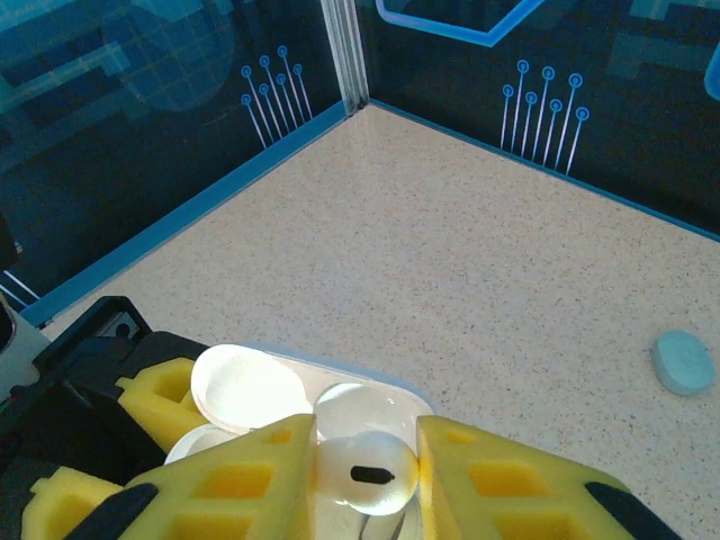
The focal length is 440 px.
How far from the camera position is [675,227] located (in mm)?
526

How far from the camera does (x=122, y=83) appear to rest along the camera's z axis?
59.0 cm

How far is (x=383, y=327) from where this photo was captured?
50.6 cm

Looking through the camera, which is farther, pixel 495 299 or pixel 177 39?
pixel 177 39

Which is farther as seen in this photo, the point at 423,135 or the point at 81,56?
the point at 423,135

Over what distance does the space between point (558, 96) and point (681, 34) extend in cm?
14.8

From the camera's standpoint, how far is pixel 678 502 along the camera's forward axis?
1.163 feet

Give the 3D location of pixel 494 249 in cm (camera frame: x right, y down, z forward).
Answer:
(16.6, -3.2, 55.2)

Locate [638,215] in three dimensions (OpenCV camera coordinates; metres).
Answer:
(0.346, -0.074, 0.546)

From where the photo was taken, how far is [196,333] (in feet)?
1.790

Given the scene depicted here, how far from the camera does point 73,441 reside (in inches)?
4.90

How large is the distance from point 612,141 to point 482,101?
199mm

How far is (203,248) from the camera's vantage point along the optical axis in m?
0.643

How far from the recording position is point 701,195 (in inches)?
20.20

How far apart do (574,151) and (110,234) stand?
695mm

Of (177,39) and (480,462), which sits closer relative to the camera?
(480,462)

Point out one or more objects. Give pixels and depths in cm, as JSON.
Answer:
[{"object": "white earbud", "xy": [366, 474], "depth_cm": 8.7}]

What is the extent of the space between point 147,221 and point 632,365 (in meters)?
0.698
